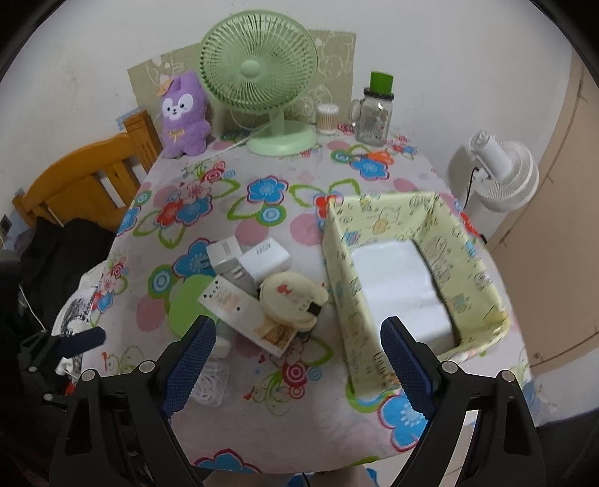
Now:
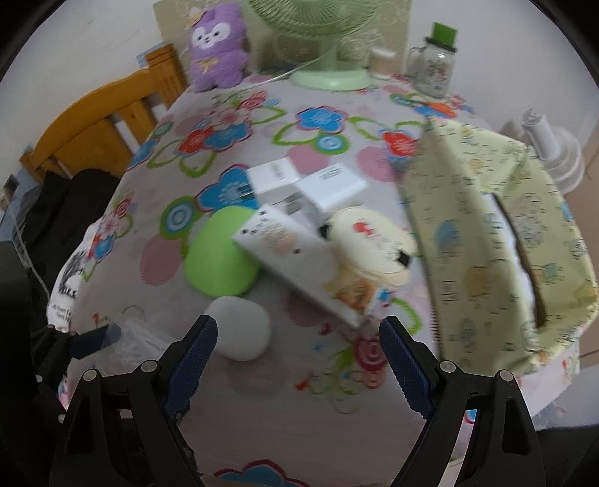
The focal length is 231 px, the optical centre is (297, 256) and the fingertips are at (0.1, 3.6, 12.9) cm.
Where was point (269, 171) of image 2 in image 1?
[221, 248]
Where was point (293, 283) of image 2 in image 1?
[237, 330]
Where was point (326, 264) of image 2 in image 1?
[257, 316]
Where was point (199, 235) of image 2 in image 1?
[176, 296]
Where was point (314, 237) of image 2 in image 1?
[250, 298]
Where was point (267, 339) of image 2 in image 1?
[224, 366]
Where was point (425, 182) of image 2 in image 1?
[328, 251]
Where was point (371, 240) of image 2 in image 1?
[290, 297]
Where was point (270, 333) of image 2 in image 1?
[225, 362]
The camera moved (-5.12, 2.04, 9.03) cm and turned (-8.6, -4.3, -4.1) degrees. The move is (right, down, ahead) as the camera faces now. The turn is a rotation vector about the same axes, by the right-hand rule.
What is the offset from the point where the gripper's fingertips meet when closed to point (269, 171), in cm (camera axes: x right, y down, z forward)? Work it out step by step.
Same point in image 1: (221, 248)
Lens distortion: too large to triangulate
Depth by eye ~ 21.8 cm
Right of the camera ~ -2.8 cm
Down from the camera ~ -8.5 cm
Offset = (right, down, depth) - fingertips = (-2.8, -8.5, 21.8) - (0.1, 3.6, 12.9) = (-2.9, -12.1, 8.9) cm
Between the fingers? no
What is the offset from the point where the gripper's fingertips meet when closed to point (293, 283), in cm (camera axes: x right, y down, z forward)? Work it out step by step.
Same point in image 1: (237, 330)
Lens distortion: too large to triangulate
Depth by eye ~ 16.7 cm
Right of the camera = (x - centre x) * depth / focal length = (293 - 297) * 16.7 / 231 = -0.3 cm
Down from the camera = (y - centre y) * depth / focal length = (283 - 256) * 16.7 / 231 = 2.0 cm
Offset = (right, down, depth) - fingertips = (-0.3, 2.0, 16.7) - (0.1, 3.6, 12.9) = (-0.4, -1.6, 3.8) cm
Between the fingers? no
